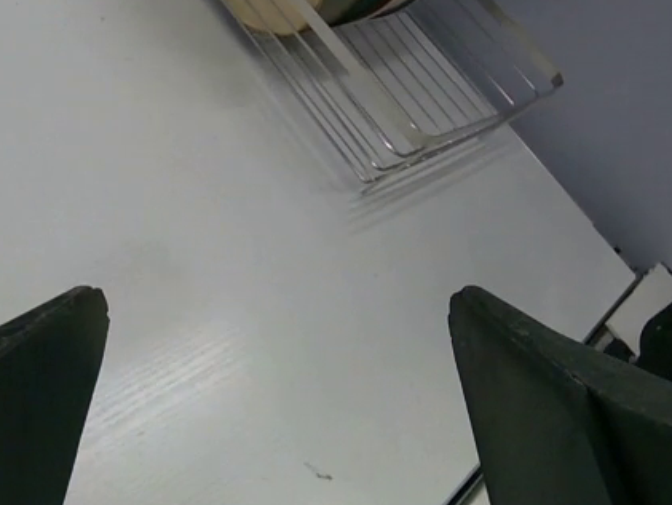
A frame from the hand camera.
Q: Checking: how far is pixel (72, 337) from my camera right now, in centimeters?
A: 12.5 centimeters
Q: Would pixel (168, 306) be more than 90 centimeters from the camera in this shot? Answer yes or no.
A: no
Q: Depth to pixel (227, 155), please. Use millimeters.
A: 540 millimeters
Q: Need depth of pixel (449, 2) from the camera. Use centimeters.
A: 87.8 centimeters
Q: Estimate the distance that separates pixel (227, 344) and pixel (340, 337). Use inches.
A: 3.9 inches
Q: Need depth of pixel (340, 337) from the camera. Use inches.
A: 19.8 inches
